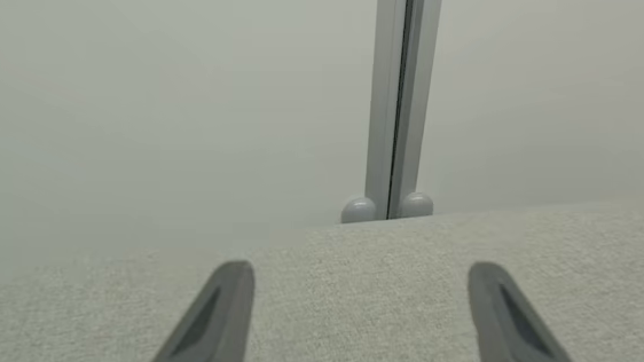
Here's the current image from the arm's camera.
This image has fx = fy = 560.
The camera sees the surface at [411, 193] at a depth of 64.4 centimeters.
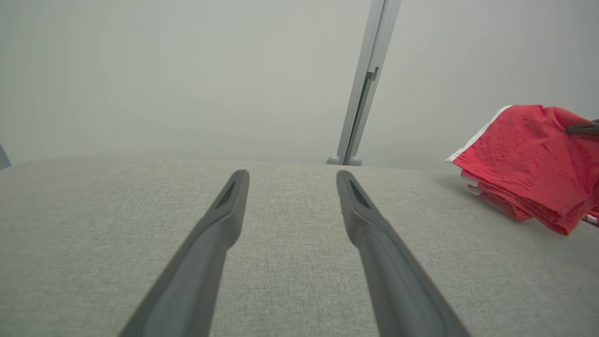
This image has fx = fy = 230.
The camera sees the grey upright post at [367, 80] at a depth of 62.2 centimeters.
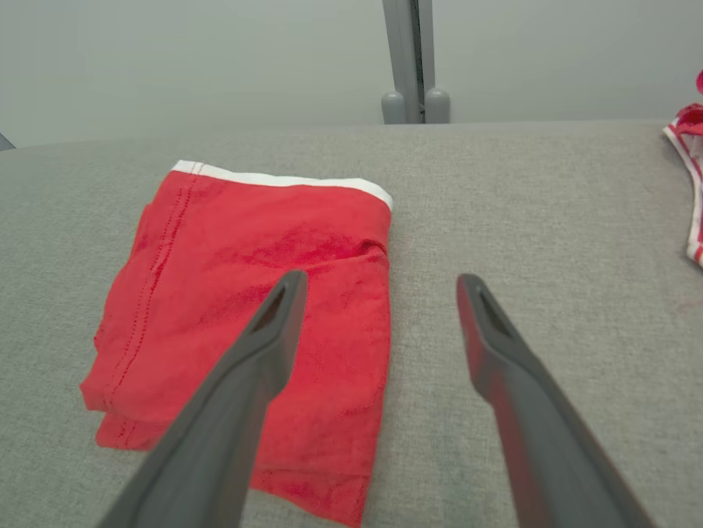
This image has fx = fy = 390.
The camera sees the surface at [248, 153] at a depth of 36.9 centimeters.
